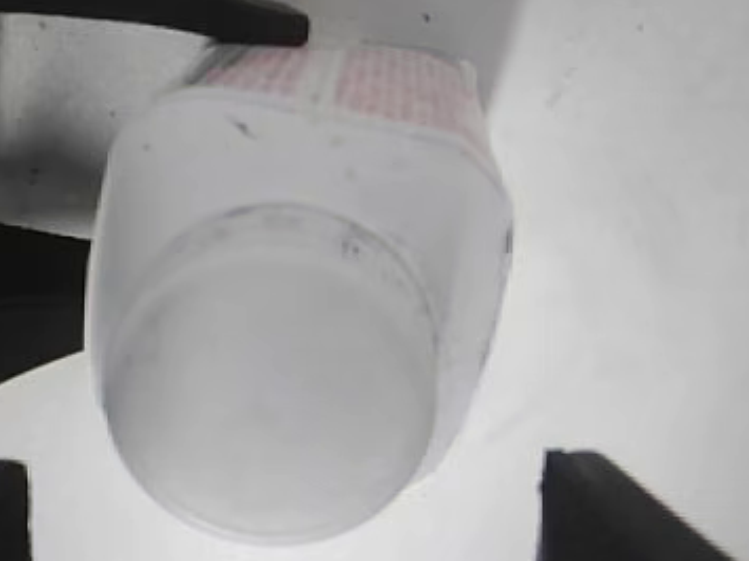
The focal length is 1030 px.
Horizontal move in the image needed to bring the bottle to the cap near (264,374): left.
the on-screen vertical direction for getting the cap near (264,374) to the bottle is up
